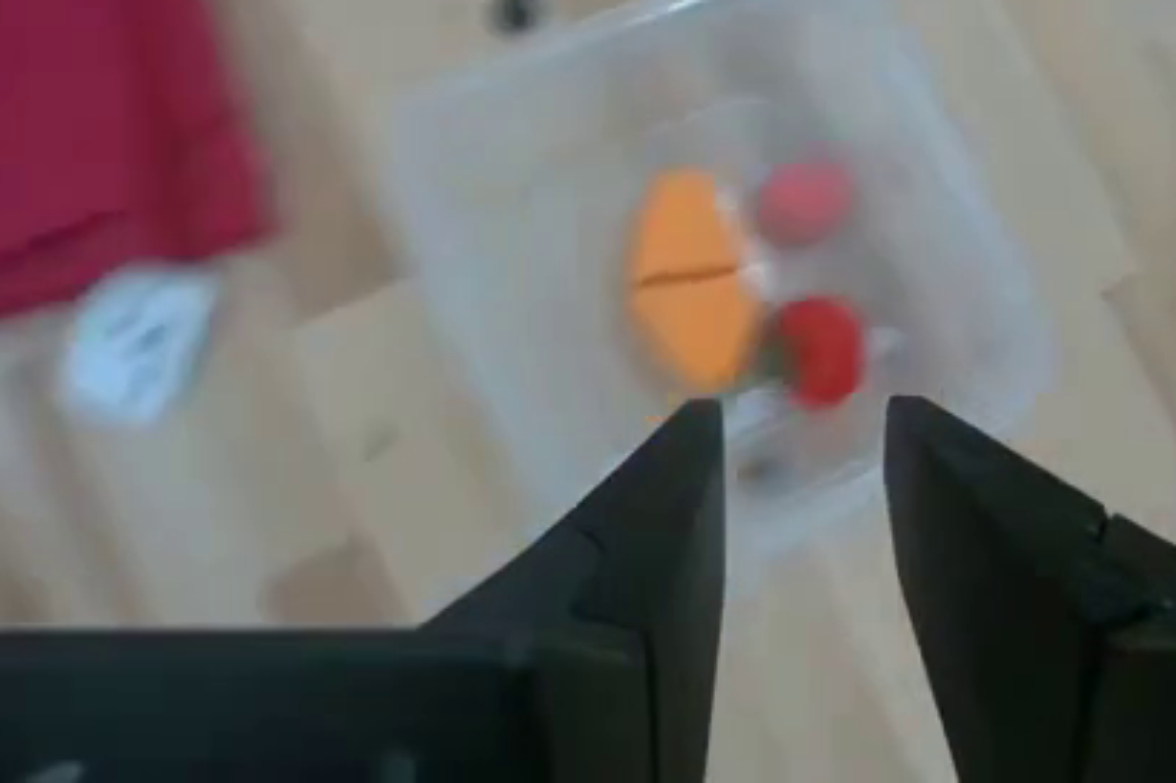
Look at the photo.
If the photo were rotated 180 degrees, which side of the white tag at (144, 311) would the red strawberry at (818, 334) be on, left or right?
left
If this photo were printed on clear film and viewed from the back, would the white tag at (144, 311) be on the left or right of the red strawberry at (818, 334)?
right
